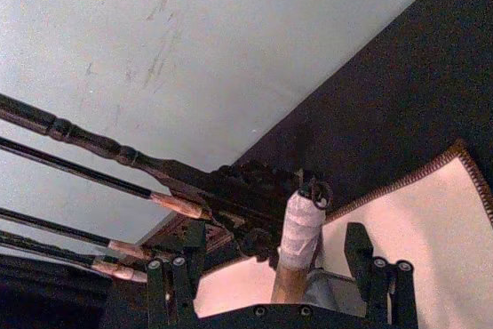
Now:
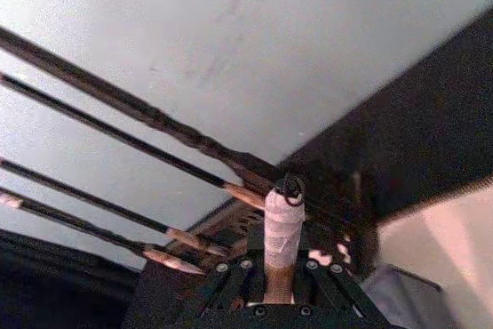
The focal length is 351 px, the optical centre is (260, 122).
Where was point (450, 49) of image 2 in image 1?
[389, 37]
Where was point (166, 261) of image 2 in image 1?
[116, 273]
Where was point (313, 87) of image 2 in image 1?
[259, 82]
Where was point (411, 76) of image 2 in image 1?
[354, 66]
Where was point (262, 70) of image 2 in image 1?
[204, 68]
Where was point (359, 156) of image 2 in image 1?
[307, 151]
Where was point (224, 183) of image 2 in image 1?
[151, 194]
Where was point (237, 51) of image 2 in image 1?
[175, 49]
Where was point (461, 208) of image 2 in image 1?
[397, 203]
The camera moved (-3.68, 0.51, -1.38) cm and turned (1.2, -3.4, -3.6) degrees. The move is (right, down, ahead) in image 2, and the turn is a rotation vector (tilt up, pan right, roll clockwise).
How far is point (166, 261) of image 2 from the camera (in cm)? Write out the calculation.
Same point in image 1: (116, 273)
Lens distortion: small
Corrected for the turn = (116, 273) rotated by (-1.2, 3.4, 3.6) degrees = (129, 270)
Parallax in x = 129 - 166 = -37 px
Pixels from centre = 129 - 260 = -131 px
Depth = (focal length * move right - pixels from centre * move ahead) / parallax = (351 * (-3.68) - (-131) * (-1.38)) / (-37) = (-1291.68 - 180.78) / (-37) = -1472.46 / (-37) = 39.8 cm
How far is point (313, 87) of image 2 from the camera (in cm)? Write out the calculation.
Same point in image 1: (259, 82)
Lens distortion: small
Corrected for the turn = (259, 82) rotated by (-1.2, 3.4, 3.6) degrees = (282, 90)
Parallax in x = 282 - 313 = -31 px
Pixels from centre = 282 - 260 = 22 px
Depth = (focal length * move right - pixels from centre * move ahead) / parallax = (351 * (-3.68) - 22 * (-1.38)) / (-31) = (-1291.68 - (-30.36)) / (-31) = -1261.32 / (-31) = 40.7 cm
